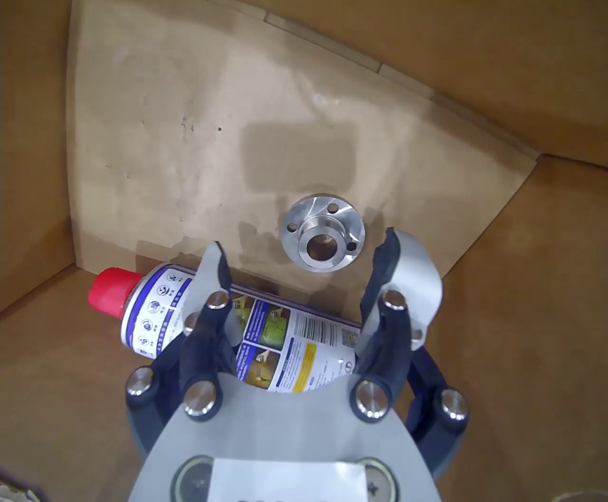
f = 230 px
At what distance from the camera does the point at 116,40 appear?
11.3 centimetres.
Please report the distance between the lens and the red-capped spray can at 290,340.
13.7 centimetres.
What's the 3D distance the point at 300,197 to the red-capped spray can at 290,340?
9.0 centimetres.
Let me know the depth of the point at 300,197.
14.7 centimetres.
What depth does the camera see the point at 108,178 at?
15.1 centimetres.
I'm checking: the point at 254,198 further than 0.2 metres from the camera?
Nope.
